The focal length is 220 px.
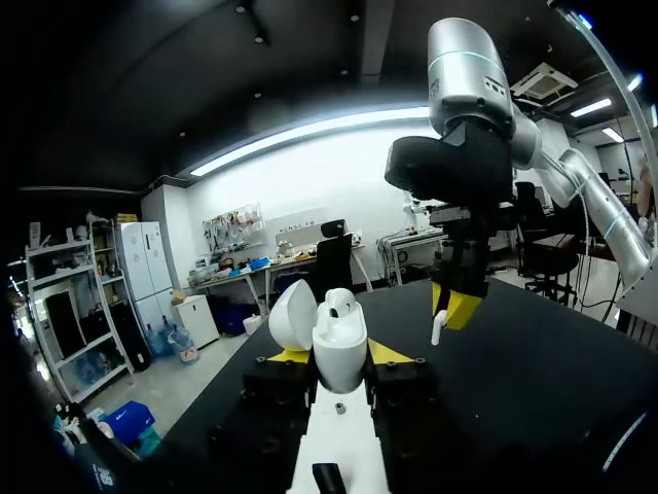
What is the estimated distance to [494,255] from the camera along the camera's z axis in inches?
122.35

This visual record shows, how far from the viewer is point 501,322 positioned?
0.306m

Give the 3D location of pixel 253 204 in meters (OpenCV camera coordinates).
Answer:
(-1.421, -0.860, 3.116)

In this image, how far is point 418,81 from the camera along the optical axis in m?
2.290

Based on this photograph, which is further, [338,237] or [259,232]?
[259,232]

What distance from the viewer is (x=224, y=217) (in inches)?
124.38

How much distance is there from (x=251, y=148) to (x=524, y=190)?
3293mm

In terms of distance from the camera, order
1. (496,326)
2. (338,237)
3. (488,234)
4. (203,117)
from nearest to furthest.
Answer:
(488,234), (496,326), (338,237), (203,117)

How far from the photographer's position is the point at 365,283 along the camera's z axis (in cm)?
311.2

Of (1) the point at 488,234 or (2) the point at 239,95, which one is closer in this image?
(1) the point at 488,234

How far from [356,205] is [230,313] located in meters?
2.290

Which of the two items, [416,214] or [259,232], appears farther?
[259,232]

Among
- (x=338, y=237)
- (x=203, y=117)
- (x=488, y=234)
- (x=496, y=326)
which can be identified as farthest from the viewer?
(x=203, y=117)

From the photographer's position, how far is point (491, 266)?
2.832 metres

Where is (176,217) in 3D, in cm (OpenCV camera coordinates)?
(-285.6, -70.7, 283.2)

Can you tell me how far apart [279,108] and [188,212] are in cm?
242.6

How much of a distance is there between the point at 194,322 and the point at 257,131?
2685 mm

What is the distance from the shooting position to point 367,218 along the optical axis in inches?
120.84

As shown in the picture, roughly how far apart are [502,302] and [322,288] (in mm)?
1847

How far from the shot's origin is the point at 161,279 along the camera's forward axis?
2412 millimetres

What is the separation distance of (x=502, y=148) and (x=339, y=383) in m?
0.210

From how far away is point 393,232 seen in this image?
120.15 inches

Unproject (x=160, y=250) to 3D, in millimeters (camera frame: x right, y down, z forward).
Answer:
(-2868, -135, 2496)
